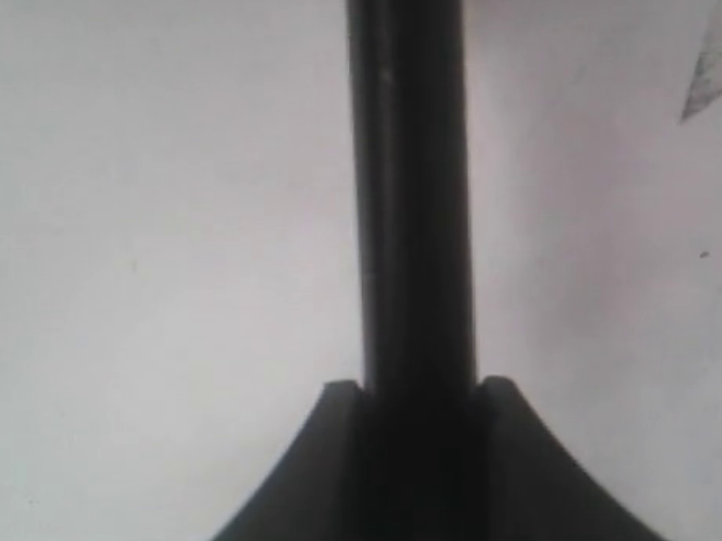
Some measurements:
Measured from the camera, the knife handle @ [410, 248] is 4 inches away.
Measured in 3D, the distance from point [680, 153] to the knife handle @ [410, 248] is 2 inches.
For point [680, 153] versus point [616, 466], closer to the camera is point [680, 153].
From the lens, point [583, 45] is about 5 inches away.
